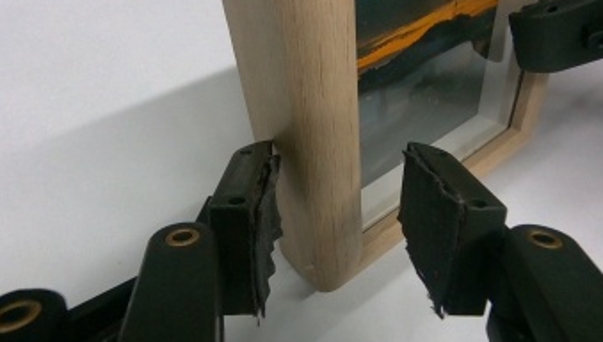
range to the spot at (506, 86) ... 14.5cm.
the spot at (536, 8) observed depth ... 11.8cm.
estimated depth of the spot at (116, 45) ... 19.1cm.
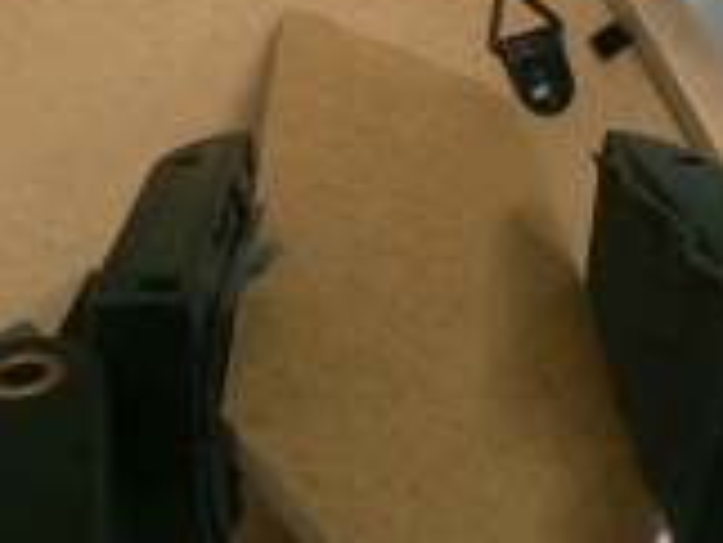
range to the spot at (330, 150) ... 10.1cm.
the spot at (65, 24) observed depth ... 10.9cm.
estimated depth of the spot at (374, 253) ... 9.4cm.
